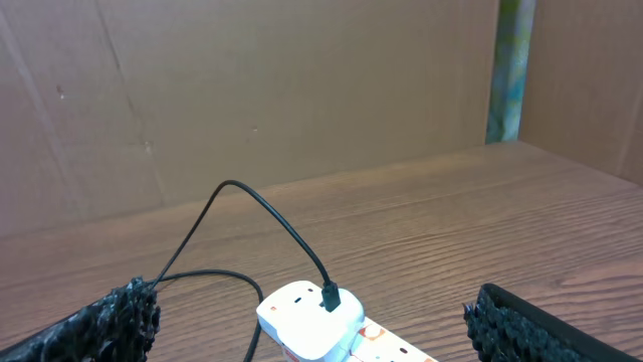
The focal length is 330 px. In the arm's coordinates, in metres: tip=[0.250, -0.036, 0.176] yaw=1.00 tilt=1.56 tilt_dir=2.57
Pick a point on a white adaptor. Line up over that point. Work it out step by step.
White adaptor: pixel (313, 332)
Where the gripper would land: below the image
Offset right in the image ≈ -0.022 m
Offset up in the image ≈ 0.104 m
Image right, in the arm's axes = (cos(yaw), sin(yaw)) = (cos(1.00), sin(1.00)) = (0.540, 0.841)
Image up, in the arm's axes = (-sin(yaw), cos(yaw)) = (-0.841, 0.540)
Move = offset right × image right + offset up × image up = -0.022 × (0.540, 0.841) + 0.104 × (-0.841, 0.540) = (-0.099, 0.038) m
New position = tip + move = (0.250, -0.036) + (-0.099, 0.038) = (0.151, 0.002) m
Length of the move = √((-0.099)² + 0.038²) = 0.106 m
Lined up before the move (within 0.02 m)? 0.106 ≥ 0.02, so no
